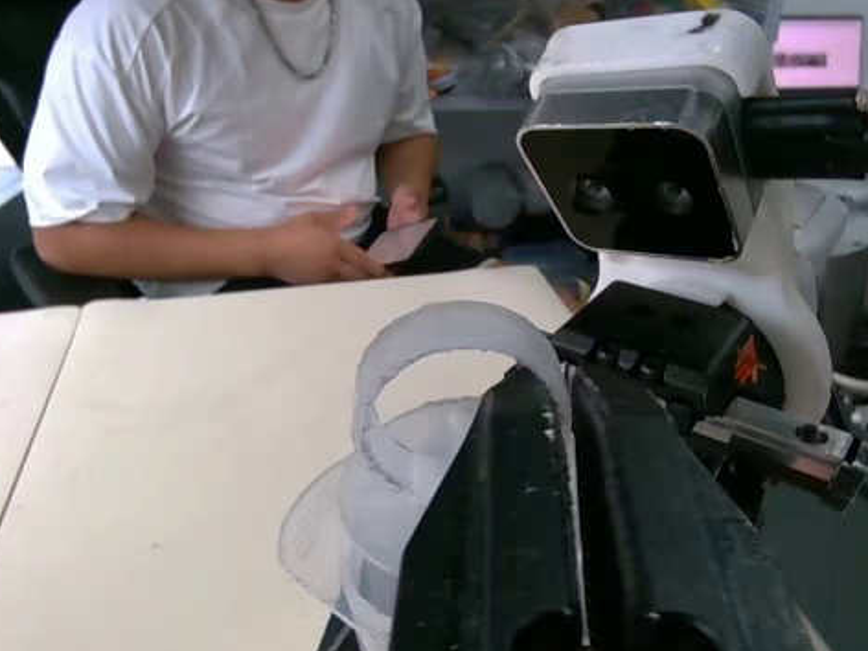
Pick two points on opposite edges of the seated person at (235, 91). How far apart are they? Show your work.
Real span ≈ 49.0 cm
Endpoints: (37, 110), (425, 74)
Apparent span = √((425 - 37)² + (110 - 74)²) = 390 px
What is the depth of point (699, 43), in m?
0.123
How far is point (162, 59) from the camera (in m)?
0.752
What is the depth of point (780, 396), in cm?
16.5
